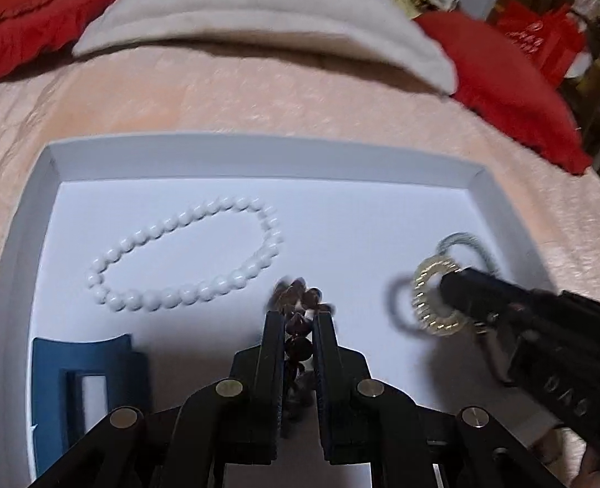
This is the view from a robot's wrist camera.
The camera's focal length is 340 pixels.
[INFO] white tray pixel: (244, 140)
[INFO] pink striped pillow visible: No
